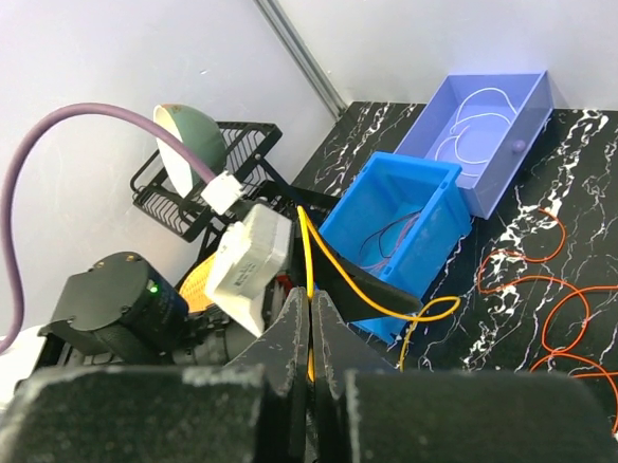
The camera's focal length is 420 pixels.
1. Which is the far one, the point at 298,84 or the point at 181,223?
the point at 298,84
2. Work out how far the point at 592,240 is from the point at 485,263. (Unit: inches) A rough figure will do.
5in
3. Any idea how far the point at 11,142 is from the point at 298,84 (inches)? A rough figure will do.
22in
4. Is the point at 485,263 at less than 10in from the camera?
no
